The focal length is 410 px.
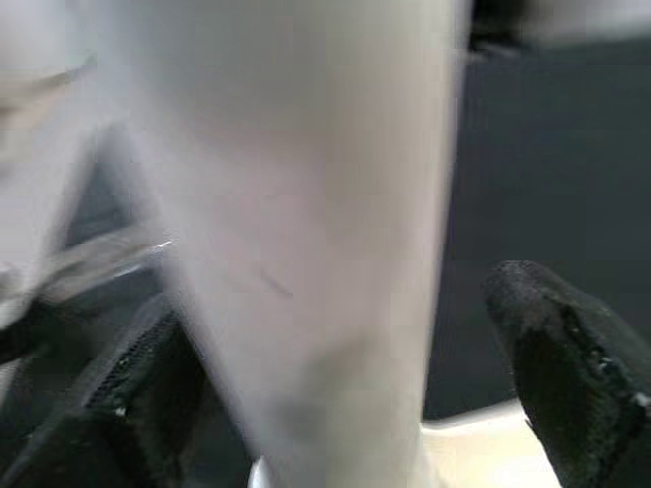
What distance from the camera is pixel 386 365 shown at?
7.1 centimetres

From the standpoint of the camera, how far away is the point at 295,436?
0.075 metres

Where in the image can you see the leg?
[304,202]

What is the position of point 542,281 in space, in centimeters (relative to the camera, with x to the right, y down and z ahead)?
(4.4, 0.9, 8.3)

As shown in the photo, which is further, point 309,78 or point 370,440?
point 370,440

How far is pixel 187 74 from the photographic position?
0.171 feet

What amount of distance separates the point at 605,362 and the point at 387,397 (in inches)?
1.38

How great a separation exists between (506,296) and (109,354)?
0.251 feet

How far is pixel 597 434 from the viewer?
62 mm

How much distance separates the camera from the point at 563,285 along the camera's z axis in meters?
0.081

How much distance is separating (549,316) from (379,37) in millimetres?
56

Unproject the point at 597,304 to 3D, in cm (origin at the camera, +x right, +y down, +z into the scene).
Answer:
(5.0, 1.2, 7.5)

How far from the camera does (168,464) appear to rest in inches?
2.63

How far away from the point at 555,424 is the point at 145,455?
0.225 feet

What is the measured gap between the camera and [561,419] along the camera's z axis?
0.228ft

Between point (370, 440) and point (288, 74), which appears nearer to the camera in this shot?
point (288, 74)

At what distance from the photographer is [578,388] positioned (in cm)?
6.5
